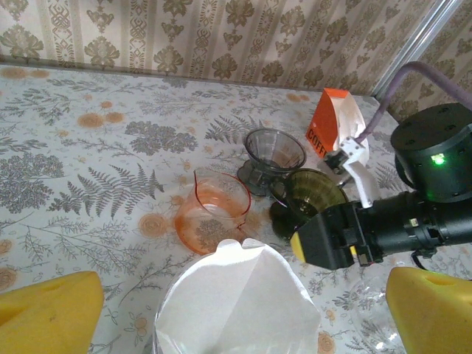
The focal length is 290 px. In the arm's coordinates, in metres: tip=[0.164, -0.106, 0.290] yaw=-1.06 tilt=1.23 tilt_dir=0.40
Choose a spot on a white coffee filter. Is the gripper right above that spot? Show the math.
White coffee filter: at (236, 295)
Going straight down, the gripper lands: below the picture
Gap right in the picture ≈ 0.036 m
Gap up in the picture ≈ 0.048 m
Picture right, in the arm's axes = (cos(yaw), sin(yaw)) = (cos(-1.06), sin(-1.06)) = (0.489, -0.872)
Picture up, in the arm's axes = (-sin(yaw), cos(yaw)) = (0.872, 0.489)
Move = gap right · picture right + gap up · picture up = 0.036 · (0.489, -0.872) + 0.048 · (0.872, 0.489) = (0.059, -0.008) m
Target = tip + move = (0.164, -0.106) + (0.059, -0.008) = (0.223, -0.114) m
Distance to move = √(0.059² + (-0.008)²) = 0.060 m
Lined up (within 0.02 m)? 0.060 ≥ 0.02, so no
